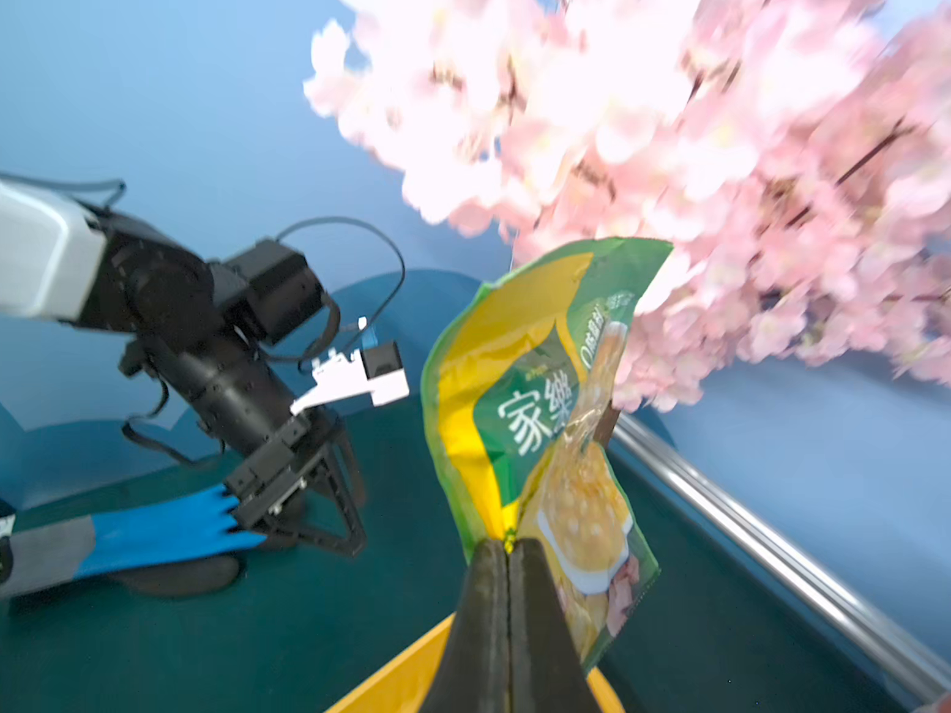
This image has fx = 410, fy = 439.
Calculate the gripper-frame translation, excluding approach, that aligns the gripper with the yellow tray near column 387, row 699. Measure in cm. Return JSON. Positive means right and up.
=> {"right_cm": -8.4, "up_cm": -29.7}
What's the approach-axis offset to the yellow tray from the fingertips in cm? Return JSON.
=> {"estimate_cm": 11.1}
